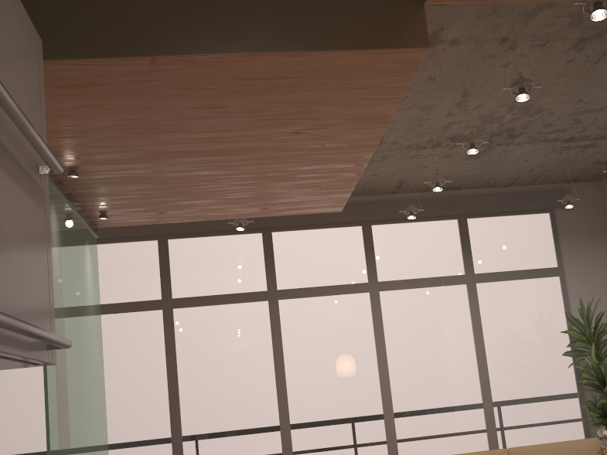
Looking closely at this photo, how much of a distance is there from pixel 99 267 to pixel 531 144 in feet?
13.7

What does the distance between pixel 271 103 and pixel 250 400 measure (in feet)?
13.7

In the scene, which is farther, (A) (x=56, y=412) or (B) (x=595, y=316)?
(B) (x=595, y=316)

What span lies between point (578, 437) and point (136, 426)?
435 cm

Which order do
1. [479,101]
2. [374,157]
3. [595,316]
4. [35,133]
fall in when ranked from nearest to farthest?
[35,133] < [479,101] < [374,157] < [595,316]

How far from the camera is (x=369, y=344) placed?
668cm

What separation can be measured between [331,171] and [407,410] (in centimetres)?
356

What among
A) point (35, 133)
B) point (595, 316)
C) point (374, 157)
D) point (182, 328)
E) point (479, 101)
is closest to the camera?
point (35, 133)

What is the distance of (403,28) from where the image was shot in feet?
8.41

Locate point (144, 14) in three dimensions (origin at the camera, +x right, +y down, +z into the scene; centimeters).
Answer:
(-55, -74, 247)

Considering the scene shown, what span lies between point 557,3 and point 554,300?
391 cm

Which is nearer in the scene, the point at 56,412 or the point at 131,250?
the point at 56,412

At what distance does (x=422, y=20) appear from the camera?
8.46ft

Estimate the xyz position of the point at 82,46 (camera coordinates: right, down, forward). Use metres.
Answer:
(-0.75, -0.61, 2.42)

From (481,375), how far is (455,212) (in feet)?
5.58

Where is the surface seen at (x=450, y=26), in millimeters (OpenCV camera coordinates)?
(836, -1134, 3973)

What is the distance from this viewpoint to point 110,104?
9.06 ft

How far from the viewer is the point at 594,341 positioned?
638 centimetres

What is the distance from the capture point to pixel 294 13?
99.7 inches

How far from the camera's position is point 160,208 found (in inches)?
163

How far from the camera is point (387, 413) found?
6.51m

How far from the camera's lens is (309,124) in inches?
124

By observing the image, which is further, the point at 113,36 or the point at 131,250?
the point at 131,250
